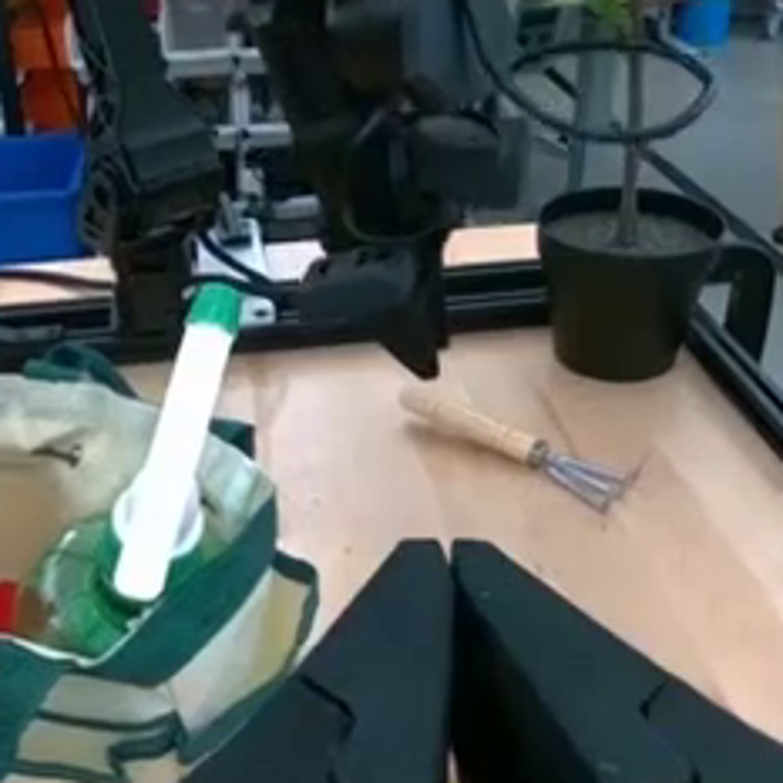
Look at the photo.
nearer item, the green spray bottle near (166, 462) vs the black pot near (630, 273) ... the green spray bottle
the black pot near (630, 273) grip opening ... 9.7cm
